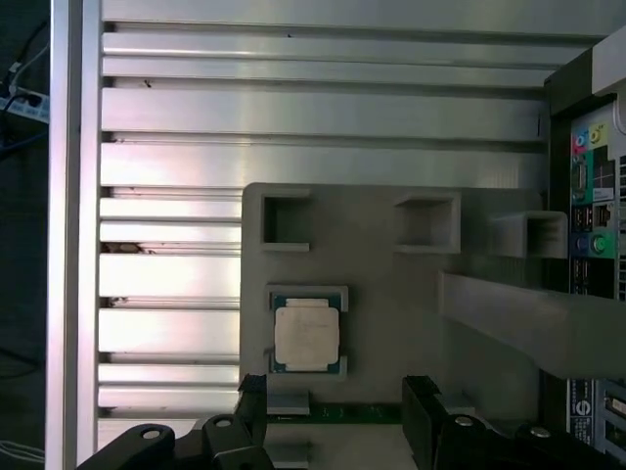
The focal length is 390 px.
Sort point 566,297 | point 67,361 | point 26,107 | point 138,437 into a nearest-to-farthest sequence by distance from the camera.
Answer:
1. point 138,437
2. point 566,297
3. point 67,361
4. point 26,107

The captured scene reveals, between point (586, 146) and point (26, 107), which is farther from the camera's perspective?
point (26, 107)

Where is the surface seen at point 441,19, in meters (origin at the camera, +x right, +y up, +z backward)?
(0.095, 0.162, -0.281)

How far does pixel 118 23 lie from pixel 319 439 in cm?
33.1

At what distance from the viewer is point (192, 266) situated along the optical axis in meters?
0.277

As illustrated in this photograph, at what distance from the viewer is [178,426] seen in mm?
277

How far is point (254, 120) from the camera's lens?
278mm

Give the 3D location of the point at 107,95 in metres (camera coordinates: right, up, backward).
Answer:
(-0.147, 0.103, -0.274)

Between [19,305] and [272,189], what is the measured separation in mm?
1155

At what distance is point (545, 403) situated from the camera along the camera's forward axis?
0.890 feet

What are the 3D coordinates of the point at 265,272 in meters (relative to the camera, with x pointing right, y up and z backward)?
(-0.033, -0.023, -0.272)

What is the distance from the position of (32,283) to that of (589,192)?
1256mm

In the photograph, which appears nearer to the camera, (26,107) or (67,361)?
(67,361)

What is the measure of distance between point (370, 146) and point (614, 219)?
0.521 ft

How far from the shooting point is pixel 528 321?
15.7 cm

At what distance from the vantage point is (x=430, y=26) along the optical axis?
281 mm

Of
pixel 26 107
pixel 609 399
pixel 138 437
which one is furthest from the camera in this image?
pixel 26 107

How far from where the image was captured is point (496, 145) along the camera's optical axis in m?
0.284

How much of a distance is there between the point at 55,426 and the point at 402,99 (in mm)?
343

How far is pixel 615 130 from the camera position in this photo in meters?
0.229

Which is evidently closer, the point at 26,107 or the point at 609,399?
the point at 609,399

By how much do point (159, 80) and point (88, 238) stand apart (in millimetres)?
125

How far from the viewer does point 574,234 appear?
10.33 inches
